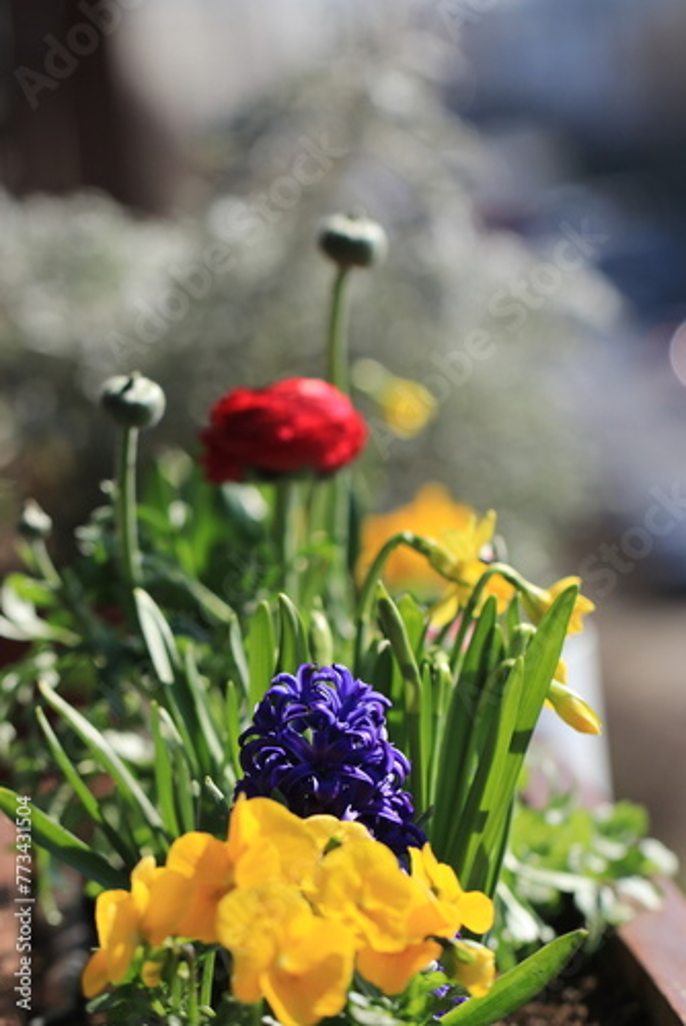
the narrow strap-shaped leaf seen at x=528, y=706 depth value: 77.2 cm
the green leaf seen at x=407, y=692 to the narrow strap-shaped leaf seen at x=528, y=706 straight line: 5.2 cm
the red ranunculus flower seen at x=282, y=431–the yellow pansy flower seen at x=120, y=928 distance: 35.7 cm
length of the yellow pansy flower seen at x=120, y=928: 4.9 cm
